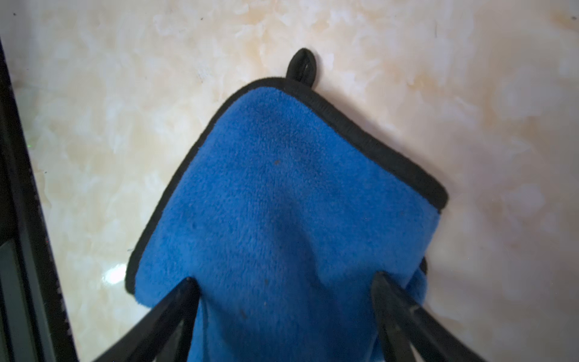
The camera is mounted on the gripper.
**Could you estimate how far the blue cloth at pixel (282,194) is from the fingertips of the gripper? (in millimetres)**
42 millimetres

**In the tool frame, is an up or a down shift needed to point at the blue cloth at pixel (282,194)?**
up

